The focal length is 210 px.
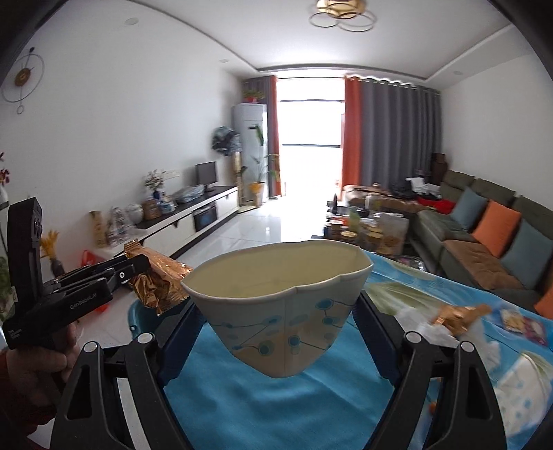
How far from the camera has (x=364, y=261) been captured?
0.335 feet

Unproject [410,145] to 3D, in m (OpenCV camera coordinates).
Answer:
(2.247, -1.622, 2.841)

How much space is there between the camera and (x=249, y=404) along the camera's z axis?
0.156m

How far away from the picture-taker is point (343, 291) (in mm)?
87

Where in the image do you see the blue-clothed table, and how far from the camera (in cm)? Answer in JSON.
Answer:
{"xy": [277, 398], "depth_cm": 16.3}

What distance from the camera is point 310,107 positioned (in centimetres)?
326.5

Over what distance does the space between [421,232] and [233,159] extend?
2.746m

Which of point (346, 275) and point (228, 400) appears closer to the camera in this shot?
point (346, 275)

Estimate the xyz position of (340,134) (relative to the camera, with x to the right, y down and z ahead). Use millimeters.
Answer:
(1102, -1883, 3344)

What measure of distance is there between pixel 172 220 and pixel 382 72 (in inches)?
143.84

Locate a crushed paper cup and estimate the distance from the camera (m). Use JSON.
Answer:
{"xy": [280, 305], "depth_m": 0.079}

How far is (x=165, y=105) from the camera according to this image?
5.713 ft

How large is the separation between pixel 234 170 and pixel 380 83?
9.671 ft

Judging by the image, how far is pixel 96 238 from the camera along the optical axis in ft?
4.001

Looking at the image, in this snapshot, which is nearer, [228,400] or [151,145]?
[228,400]

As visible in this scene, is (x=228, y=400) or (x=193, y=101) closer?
(x=228, y=400)

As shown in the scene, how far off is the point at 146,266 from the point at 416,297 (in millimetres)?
377

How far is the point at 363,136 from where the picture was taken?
3057 mm

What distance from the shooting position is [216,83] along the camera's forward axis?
2.460 m
